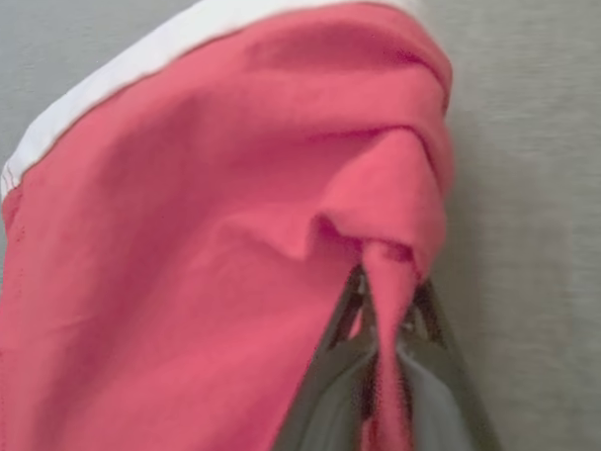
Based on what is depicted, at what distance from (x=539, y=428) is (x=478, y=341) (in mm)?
29

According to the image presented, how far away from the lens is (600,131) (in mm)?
156

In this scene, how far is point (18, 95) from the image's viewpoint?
25.4 centimetres

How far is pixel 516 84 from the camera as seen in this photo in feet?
0.571

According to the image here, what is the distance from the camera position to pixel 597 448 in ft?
0.388

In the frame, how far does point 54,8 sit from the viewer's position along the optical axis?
0.288 m

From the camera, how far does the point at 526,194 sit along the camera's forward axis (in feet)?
0.505

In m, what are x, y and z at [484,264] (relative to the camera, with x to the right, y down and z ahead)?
(0.058, 0.013, 0.148)

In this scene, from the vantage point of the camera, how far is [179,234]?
155 millimetres

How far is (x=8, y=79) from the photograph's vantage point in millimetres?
264

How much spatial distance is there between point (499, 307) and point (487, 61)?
9.9 cm

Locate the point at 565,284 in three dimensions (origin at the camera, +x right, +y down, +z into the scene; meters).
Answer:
(0.080, 0.018, 0.138)

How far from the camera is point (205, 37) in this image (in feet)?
0.557

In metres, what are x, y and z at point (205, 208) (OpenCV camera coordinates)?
(-0.028, -0.005, 0.151)

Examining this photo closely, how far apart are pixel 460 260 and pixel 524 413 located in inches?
1.95
